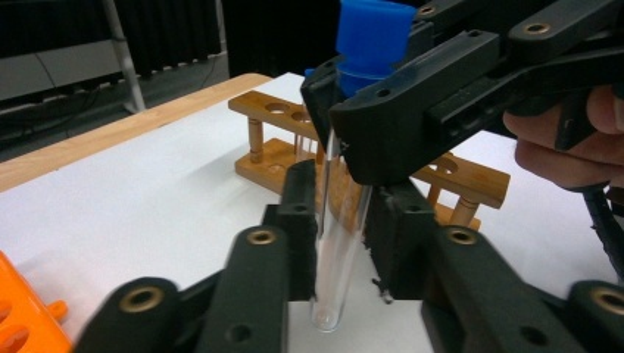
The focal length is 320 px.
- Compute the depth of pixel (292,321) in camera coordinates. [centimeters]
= 22.0
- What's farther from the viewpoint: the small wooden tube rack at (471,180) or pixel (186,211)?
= pixel (186,211)
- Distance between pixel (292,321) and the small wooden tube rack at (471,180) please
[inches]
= 6.2
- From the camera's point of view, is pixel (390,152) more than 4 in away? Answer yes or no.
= no
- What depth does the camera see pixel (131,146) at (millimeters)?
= 383
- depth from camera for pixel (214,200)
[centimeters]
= 31.4
